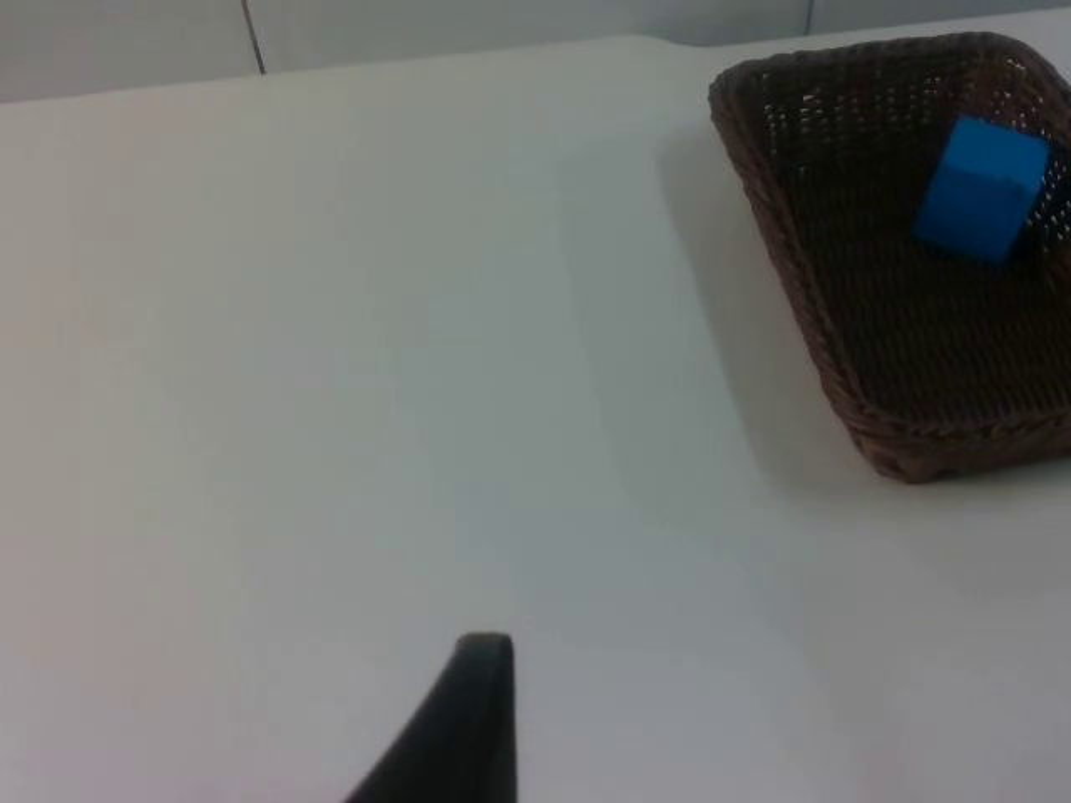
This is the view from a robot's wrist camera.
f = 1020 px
- I'm curious how wide the large blue block is.
- 5 centimeters wide.
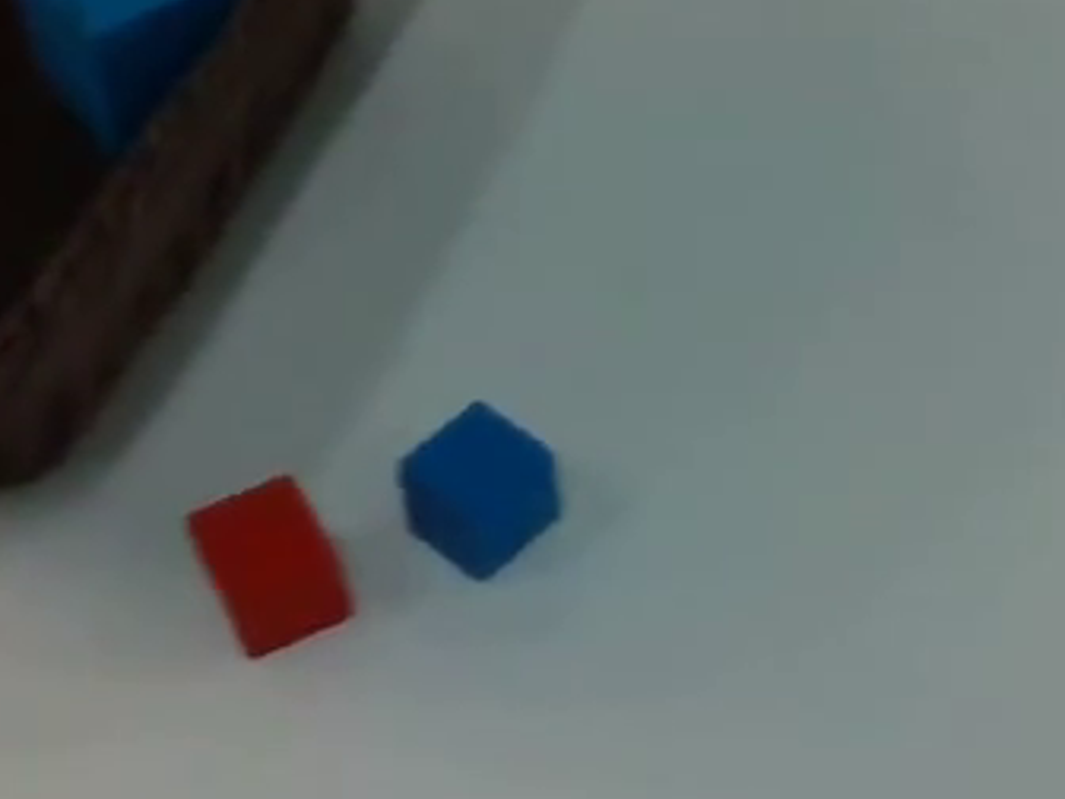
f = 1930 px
- I'm curious how wide the small blue cube is.
- 4 centimeters wide.
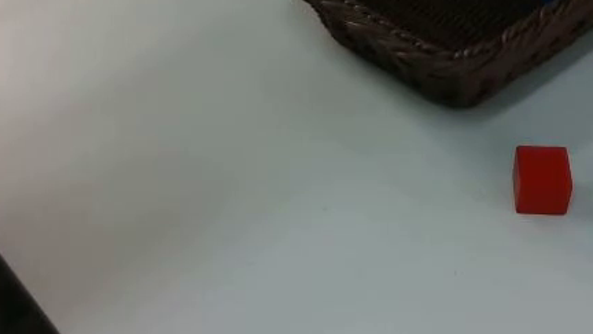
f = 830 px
- I'm curious how wide the red block is.
- 3 centimeters wide.
